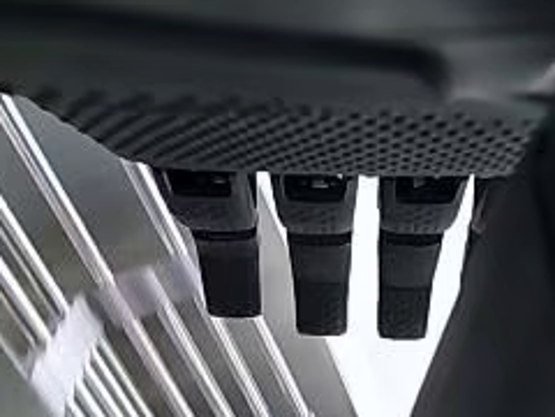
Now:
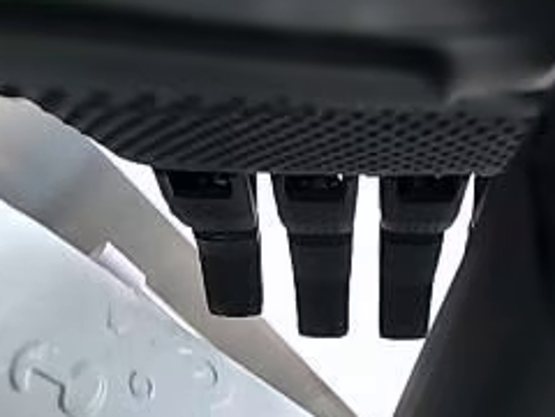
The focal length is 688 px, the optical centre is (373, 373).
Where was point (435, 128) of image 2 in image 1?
on the gripper
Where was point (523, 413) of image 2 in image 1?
on the gripper
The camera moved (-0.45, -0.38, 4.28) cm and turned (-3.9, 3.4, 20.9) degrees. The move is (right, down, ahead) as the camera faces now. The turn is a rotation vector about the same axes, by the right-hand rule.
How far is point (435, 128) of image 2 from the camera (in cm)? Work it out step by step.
Match in image 1: it moves with the camera, so can't triangulate
Depth by eye ≈ 7.1 cm
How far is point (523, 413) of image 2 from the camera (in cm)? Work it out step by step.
Match in image 1: it moves with the camera, so can't triangulate
Depth by eye ≈ 4.8 cm
